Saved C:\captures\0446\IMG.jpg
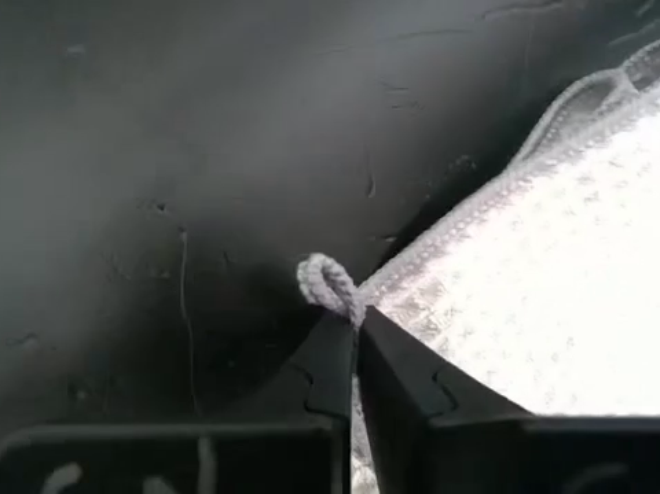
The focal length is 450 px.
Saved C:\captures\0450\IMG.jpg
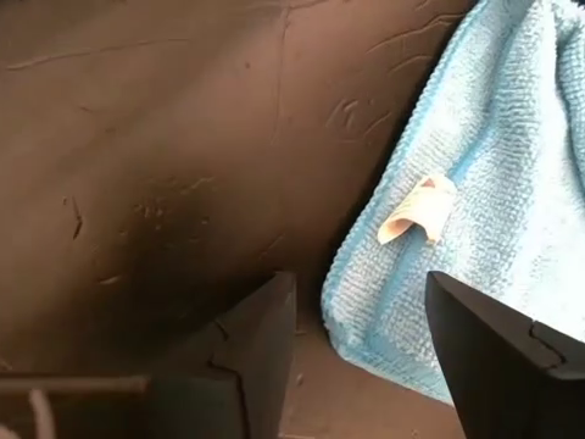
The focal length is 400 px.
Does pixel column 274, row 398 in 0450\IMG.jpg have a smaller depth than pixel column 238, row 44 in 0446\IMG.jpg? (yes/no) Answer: Yes
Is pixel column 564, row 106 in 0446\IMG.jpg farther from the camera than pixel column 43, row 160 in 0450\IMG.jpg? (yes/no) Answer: Yes
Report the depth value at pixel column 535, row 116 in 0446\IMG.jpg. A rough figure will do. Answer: 128 mm
